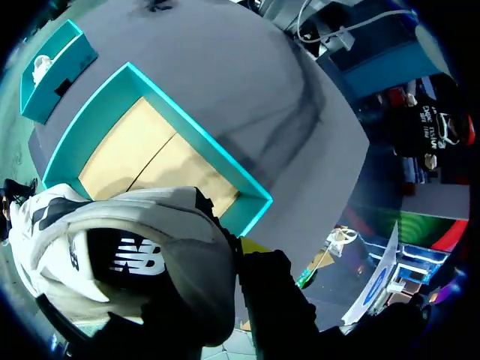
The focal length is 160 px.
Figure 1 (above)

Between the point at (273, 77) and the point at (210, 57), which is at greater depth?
The point at (273, 77)
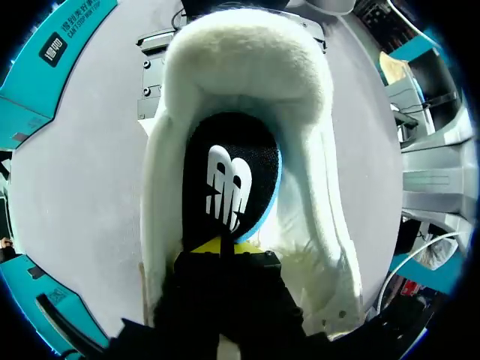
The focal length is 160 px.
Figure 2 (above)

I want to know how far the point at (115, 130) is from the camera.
Roughly 12.5 cm
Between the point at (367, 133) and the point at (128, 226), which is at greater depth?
The point at (367, 133)
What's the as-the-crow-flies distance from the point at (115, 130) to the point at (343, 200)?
Roughly 26.7 cm
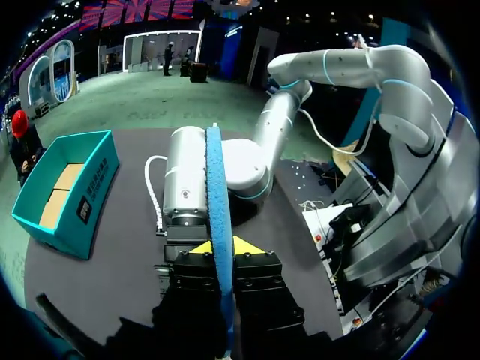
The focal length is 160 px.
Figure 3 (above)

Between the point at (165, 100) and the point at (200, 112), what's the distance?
Roughly 104.4 cm
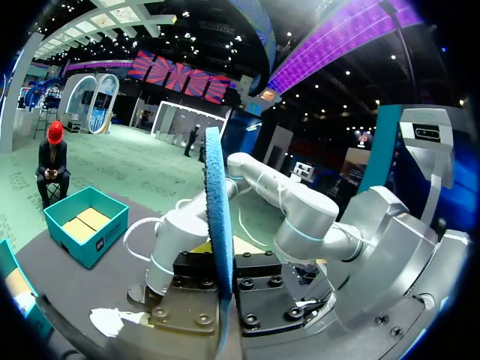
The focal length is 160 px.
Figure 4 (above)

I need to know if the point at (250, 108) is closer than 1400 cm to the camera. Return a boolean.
True
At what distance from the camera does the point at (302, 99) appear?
Roughly 581.4 cm
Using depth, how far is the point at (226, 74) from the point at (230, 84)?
Roughly 55.0 cm
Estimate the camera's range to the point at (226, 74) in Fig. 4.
Roughly 612.6 cm
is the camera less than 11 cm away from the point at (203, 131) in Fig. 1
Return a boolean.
False
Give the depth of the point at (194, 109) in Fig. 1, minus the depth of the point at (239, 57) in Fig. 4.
-444.7 cm
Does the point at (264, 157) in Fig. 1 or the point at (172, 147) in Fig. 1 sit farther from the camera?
The point at (264, 157) in Fig. 1
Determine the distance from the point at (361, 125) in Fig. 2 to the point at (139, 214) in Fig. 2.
Roughly 29.7 cm
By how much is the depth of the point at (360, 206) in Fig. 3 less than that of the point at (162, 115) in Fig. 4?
578.2 cm
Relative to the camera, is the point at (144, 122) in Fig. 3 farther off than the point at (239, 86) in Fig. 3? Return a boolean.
False
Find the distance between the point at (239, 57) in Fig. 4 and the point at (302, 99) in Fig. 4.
Roughly 318.5 cm
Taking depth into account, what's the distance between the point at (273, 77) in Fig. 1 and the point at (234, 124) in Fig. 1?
Roughly 22.4 cm
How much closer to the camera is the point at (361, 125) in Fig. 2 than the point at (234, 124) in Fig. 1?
22.3 cm
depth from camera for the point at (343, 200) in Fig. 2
Roughly 15.7 cm
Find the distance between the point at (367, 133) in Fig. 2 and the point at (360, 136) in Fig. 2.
Roughly 2.3 cm
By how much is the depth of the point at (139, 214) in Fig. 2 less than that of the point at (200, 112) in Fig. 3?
265.7 cm
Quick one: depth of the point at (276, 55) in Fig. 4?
Roughly 391.8 cm
